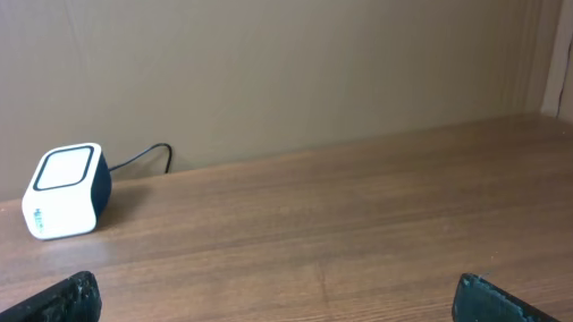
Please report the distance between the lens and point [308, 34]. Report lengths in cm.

Roughly 58 centimetres.

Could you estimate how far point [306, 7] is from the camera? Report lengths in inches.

It's roughly 22 inches from the lens.

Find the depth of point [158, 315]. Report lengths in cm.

I'd estimate 34 centimetres.

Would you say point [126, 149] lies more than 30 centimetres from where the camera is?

yes

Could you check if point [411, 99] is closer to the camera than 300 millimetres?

no

